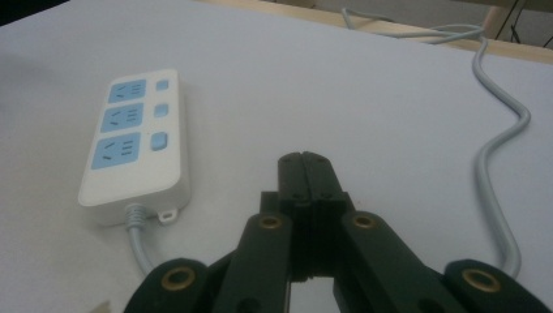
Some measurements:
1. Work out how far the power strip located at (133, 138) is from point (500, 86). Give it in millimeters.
373 mm
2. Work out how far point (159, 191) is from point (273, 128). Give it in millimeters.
123 mm
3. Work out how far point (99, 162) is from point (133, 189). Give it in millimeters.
44 mm
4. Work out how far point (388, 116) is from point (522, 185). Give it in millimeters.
119 mm
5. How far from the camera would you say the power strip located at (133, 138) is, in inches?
9.0 in
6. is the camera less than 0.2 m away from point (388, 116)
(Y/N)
N
